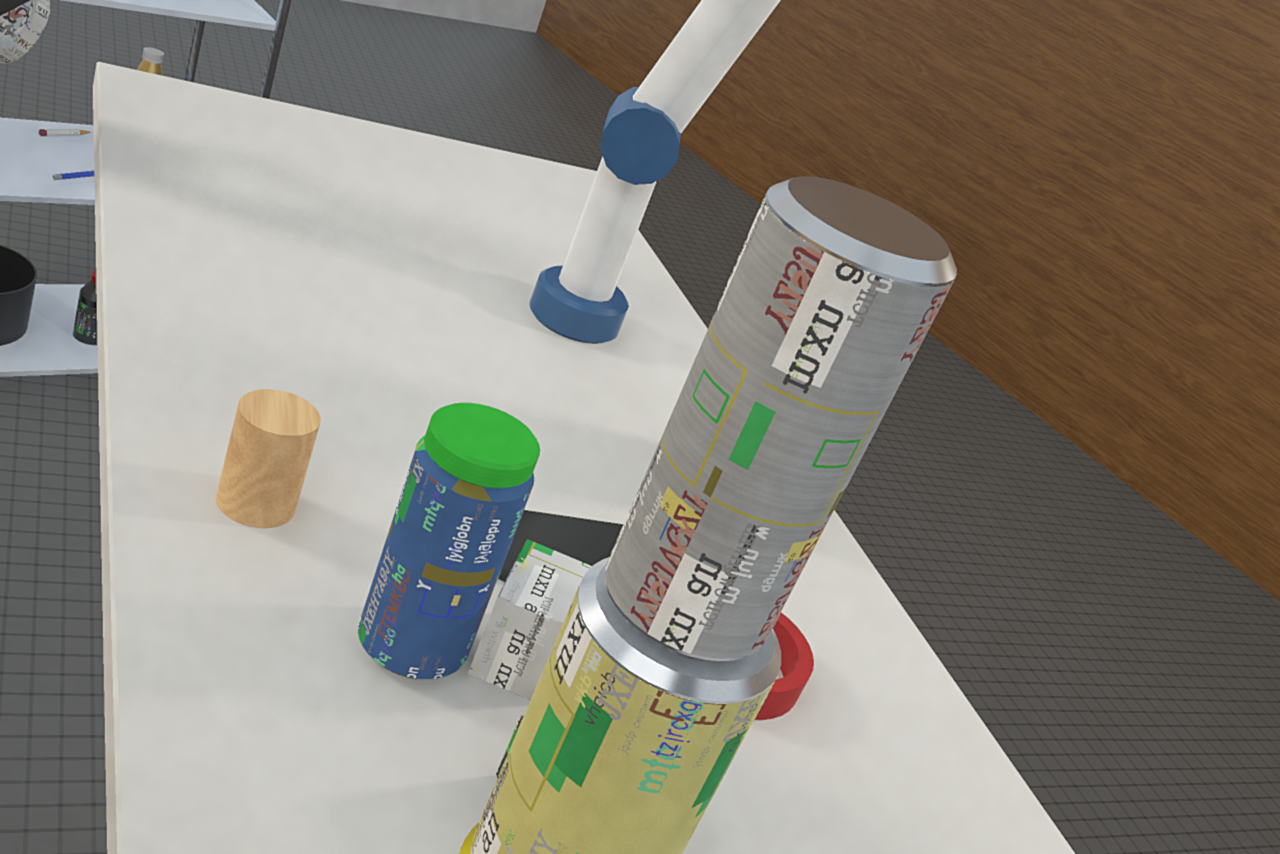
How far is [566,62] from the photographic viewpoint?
14.883ft

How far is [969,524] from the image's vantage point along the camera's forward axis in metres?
2.69

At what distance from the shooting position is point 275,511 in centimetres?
78.8

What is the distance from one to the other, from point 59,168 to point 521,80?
2394mm

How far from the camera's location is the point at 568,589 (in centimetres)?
74.7

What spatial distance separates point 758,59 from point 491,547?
3480 mm

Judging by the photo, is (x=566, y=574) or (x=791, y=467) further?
(x=566, y=574)

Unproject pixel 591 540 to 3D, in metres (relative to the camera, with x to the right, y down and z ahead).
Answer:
(-0.032, 0.076, 0.888)

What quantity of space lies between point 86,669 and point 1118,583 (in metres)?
1.98

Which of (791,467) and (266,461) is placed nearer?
(791,467)

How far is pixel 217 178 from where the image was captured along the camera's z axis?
3.846 ft

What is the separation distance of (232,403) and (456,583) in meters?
0.28

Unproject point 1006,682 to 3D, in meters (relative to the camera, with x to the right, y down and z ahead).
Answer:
(0.620, 0.432, 2.241)

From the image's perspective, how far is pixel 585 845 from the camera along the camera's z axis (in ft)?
1.33

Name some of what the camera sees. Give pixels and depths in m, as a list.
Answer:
- box (527, 619): 0.723 m

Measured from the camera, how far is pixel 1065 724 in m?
2.20

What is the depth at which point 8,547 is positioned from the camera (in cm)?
168.6

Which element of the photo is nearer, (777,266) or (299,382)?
(777,266)
